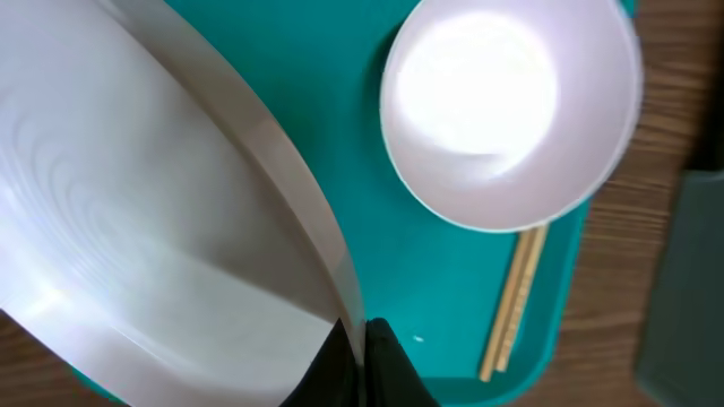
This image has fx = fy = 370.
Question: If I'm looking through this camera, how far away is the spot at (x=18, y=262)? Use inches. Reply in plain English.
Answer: In this image, the depth of the spot at (x=18, y=262) is roughly 5.3in.

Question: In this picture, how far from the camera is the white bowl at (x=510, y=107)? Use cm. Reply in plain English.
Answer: The range from the camera to the white bowl at (x=510, y=107) is 20.9cm.

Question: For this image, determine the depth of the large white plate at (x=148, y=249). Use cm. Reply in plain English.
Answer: The z-distance from the camera to the large white plate at (x=148, y=249) is 12.1cm.

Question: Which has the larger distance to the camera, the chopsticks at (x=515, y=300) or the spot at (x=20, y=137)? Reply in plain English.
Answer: Checking the chopsticks at (x=515, y=300) against the spot at (x=20, y=137), the farther from the camera turns out to be the chopsticks at (x=515, y=300).

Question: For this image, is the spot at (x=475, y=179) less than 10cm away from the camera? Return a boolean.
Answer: false

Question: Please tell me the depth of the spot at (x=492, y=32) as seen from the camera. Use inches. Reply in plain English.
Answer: The depth of the spot at (x=492, y=32) is 7.8in.

